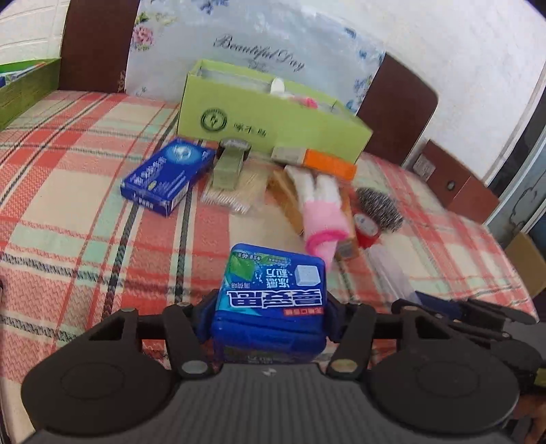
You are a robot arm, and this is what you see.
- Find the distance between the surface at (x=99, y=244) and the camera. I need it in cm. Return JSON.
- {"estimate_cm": 16.9}
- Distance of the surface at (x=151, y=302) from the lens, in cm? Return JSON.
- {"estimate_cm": 15.6}
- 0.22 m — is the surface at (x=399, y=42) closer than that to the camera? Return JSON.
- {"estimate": false}
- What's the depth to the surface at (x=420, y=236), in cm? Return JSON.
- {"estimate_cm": 37.6}
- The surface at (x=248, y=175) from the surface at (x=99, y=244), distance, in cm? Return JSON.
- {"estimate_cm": 18.3}
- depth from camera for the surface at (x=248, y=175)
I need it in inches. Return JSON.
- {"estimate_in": 11.6}
